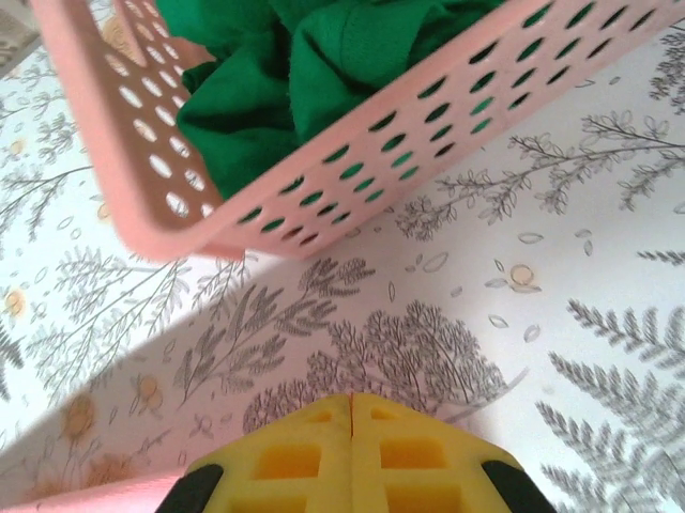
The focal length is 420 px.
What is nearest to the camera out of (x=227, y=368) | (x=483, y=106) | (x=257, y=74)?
(x=483, y=106)

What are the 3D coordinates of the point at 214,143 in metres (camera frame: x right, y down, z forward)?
(-0.045, -0.039, 0.143)

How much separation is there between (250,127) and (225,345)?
0.097 m

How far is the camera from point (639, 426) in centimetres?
13.7

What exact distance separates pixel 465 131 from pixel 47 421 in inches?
9.65

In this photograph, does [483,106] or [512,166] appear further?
[512,166]

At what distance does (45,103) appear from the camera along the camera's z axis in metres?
0.253

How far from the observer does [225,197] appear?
5.82 inches

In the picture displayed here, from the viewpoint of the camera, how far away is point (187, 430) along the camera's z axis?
7.43 inches

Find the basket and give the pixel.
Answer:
(245, 230)

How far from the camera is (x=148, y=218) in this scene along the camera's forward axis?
10.9cm

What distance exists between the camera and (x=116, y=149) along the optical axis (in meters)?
0.116

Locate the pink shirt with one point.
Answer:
(96, 500)

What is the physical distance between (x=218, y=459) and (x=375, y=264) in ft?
0.382

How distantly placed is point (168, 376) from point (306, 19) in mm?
164

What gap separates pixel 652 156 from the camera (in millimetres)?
148

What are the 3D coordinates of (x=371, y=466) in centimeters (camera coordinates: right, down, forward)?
(0.4, 3.2, 6.3)

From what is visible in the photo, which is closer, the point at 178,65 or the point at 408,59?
the point at 408,59

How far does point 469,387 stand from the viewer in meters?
0.155
